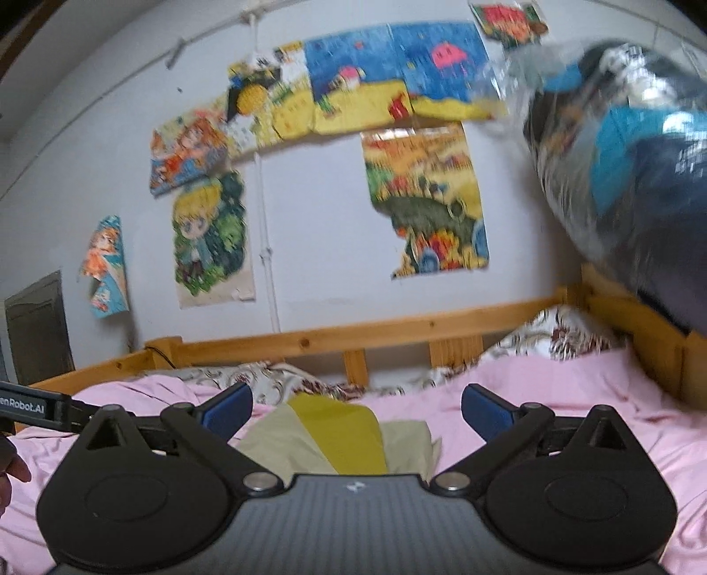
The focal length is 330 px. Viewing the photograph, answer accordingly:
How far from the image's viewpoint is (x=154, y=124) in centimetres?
80.4

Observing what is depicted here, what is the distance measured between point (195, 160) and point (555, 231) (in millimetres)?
967

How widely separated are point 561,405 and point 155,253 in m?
1.04

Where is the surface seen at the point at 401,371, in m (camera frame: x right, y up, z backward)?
(0.093, -0.141, -0.709)

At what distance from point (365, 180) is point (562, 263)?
514 millimetres

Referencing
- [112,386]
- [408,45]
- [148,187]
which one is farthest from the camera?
[148,187]

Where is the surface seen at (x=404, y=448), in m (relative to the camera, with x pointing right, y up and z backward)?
(0.062, -0.191, -0.415)

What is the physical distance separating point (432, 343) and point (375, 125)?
52.6 centimetres

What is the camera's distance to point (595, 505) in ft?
0.13

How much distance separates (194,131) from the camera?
77.8cm

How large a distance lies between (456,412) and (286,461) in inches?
10.69

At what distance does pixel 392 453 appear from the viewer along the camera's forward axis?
0.41 meters

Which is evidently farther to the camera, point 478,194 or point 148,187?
point 148,187

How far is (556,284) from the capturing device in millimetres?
681

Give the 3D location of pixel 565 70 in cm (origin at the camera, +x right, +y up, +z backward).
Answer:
(39.9, 45.8, -41.1)

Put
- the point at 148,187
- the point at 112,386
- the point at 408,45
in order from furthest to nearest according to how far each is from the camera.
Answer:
the point at 148,187, the point at 408,45, the point at 112,386

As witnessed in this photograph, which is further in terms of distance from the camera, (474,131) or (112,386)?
(474,131)

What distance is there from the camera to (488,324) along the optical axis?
0.65 meters

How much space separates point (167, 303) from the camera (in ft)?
2.74

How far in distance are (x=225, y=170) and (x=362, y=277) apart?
47.5 centimetres

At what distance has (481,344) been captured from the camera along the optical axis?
65.5 cm

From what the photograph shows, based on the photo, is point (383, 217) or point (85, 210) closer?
point (383, 217)

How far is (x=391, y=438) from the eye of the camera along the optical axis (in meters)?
0.43
